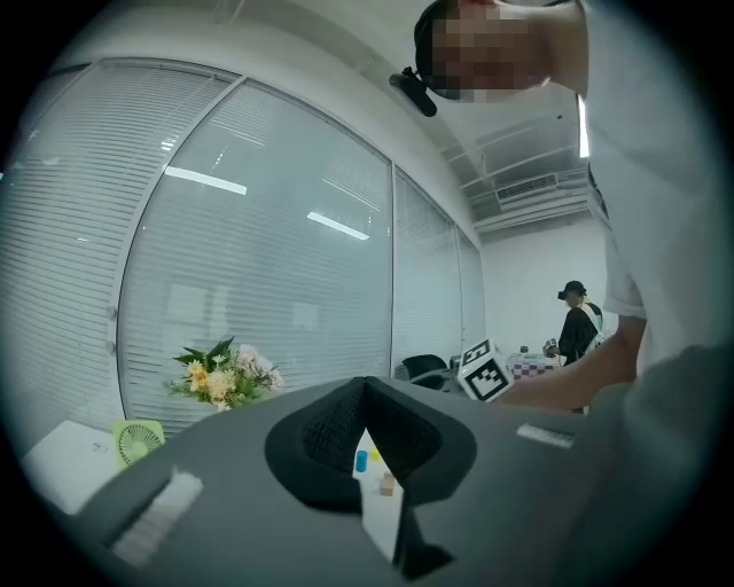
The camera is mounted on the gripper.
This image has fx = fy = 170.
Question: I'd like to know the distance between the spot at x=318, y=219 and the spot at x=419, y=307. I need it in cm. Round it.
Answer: 78

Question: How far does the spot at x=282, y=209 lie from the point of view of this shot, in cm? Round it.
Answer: 58

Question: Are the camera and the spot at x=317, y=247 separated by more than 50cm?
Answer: yes

